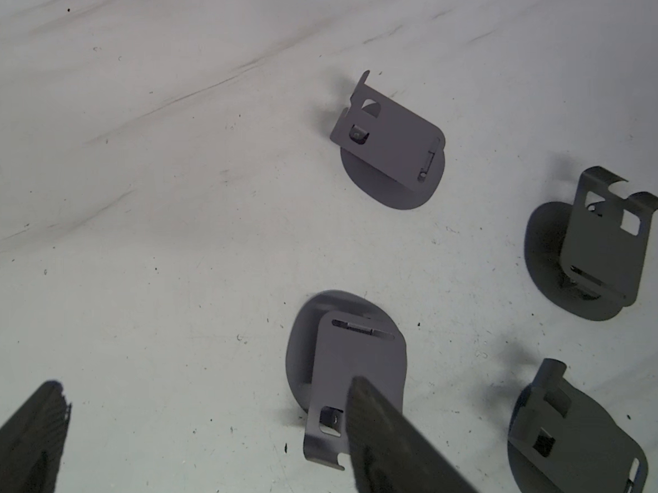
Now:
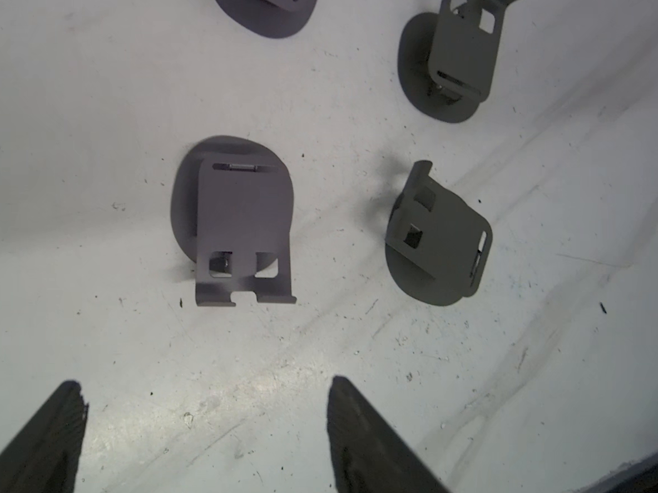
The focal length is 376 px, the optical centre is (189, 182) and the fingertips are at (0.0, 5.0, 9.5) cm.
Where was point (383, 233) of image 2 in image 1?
[505, 427]
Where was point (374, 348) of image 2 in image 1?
out of view
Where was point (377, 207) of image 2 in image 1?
[499, 395]
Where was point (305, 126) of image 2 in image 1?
[422, 295]
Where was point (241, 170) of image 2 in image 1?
[358, 330]
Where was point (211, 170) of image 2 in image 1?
[330, 325]
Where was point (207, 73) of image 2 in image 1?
[332, 232]
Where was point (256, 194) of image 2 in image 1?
[371, 357]
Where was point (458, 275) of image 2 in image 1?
out of view
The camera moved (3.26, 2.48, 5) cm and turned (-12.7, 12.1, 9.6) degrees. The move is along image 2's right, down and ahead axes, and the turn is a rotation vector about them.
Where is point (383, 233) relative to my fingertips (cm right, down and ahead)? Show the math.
In image 1: (505, 427)
Lens distortion: small, but non-square pixels can throw off triangulation
Estimated depth ≈ 27.0 cm
Right of the camera ≈ 13.9 cm
Down from the camera ≈ 3.4 cm
From the fingertips = (right, down, depth) − fingertips = (13.9, 3.4, 27.0) − (0.0, 5.0, 9.5) = (13.9, -1.6, 17.5) cm
Would closing now pinch that exact spot? no
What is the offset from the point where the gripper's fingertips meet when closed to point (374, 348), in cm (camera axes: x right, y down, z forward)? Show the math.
In image 1: out of view, so can't triangulate
Estimated depth ≈ 25.9 cm
Right of the camera ≈ 12.7 cm
Down from the camera ≈ 10.7 cm
From the fingertips = (right, down, depth) − fingertips = (12.7, 10.7, 25.9) − (0.0, 5.0, 9.5) = (12.7, 5.7, 16.4) cm
Would closing now pinch that exact spot? no
